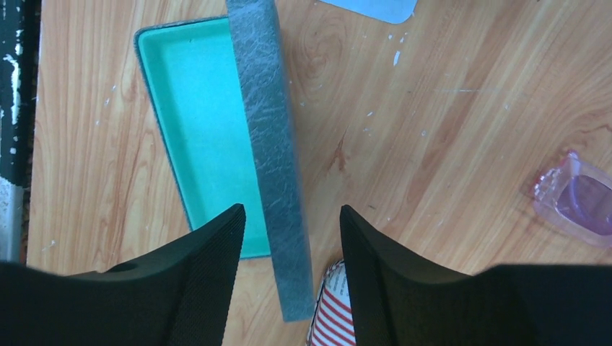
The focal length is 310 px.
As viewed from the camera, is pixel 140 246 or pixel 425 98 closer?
pixel 425 98

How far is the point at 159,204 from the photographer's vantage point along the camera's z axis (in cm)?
23.0

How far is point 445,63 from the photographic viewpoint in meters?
0.20

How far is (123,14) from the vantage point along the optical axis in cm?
18.5

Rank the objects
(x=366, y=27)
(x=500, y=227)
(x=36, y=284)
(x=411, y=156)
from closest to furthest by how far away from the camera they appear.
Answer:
(x=36, y=284)
(x=366, y=27)
(x=411, y=156)
(x=500, y=227)

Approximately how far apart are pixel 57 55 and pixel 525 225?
0.35m

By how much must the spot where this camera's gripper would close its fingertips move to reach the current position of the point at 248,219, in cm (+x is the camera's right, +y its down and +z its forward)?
(-3.5, 1.7, 8.5)

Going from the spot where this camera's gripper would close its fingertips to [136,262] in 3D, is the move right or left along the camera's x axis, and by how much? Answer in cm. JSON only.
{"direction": "left", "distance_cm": 3.7}

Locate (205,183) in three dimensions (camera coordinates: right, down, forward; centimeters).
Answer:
(-7.0, 0.9, 22.3)

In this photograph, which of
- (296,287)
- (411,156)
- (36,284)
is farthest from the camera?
(411,156)

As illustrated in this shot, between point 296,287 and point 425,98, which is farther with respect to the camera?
point 425,98

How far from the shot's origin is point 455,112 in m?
0.21

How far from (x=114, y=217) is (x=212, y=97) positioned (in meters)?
0.12

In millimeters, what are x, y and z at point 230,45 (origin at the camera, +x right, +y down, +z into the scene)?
(-45, -78, 190)

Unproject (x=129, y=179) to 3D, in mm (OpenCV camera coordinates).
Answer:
(-125, 6, 223)

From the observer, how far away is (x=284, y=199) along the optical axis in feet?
0.45

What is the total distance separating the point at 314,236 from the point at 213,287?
6.08 inches

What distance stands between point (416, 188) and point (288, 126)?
138 millimetres

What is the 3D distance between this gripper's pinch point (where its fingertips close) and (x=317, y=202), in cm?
8.4

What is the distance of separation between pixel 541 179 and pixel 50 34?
332 millimetres

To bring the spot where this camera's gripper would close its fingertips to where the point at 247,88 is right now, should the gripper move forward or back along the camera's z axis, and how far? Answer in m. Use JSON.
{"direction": "back", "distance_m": 0.029}

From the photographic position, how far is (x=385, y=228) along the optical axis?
24.0 centimetres

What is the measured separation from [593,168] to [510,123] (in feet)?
0.20

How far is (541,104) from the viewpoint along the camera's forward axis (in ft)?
0.68

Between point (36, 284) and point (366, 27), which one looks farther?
point (366, 27)

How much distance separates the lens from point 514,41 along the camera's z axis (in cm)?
19.2

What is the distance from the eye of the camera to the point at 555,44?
193 millimetres
